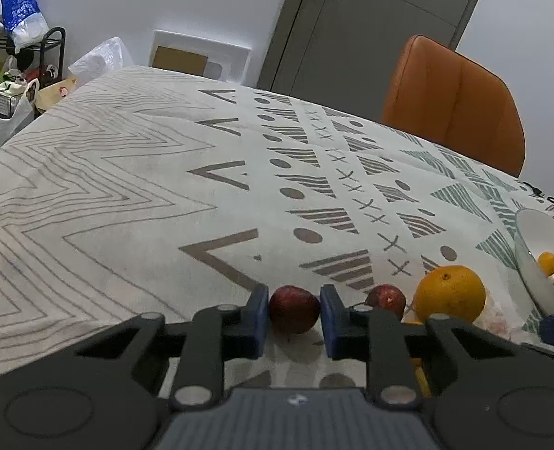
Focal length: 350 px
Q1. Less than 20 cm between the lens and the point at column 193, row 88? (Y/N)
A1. N

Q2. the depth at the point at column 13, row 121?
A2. Approximately 106.9 cm.

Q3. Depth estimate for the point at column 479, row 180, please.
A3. 41.8 cm from the camera.

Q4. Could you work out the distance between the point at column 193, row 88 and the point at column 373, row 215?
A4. Approximately 24.6 cm.

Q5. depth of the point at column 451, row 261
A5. I'd say 24.3 cm.

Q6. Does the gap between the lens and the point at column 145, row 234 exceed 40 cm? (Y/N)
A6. N

